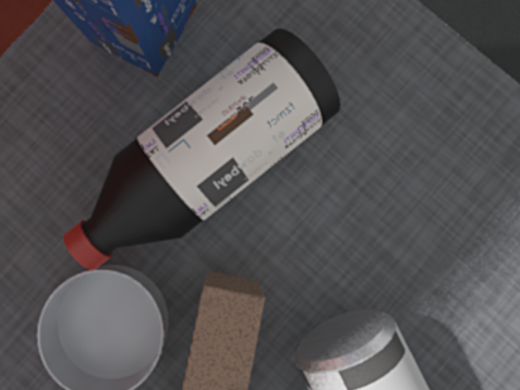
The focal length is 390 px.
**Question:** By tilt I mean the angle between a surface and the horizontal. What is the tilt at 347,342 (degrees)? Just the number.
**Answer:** 90

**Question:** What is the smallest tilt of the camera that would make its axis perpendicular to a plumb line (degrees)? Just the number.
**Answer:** 86

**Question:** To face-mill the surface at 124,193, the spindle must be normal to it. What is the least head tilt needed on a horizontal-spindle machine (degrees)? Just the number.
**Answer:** 59

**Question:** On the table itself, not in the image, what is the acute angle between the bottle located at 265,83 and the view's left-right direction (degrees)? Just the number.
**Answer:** 39

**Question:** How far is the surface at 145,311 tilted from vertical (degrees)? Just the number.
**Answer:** 90

